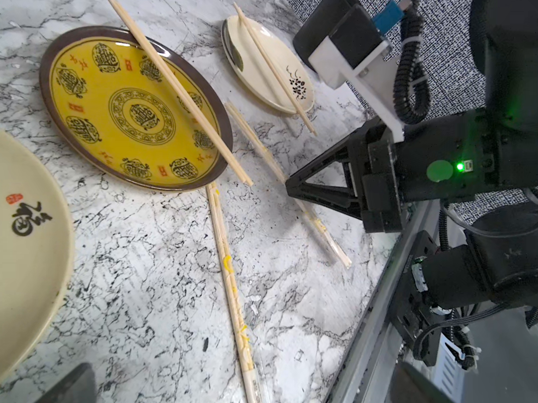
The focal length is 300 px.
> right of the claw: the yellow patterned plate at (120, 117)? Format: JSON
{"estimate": false}
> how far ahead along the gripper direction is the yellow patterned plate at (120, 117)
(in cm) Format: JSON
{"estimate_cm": 16.9}
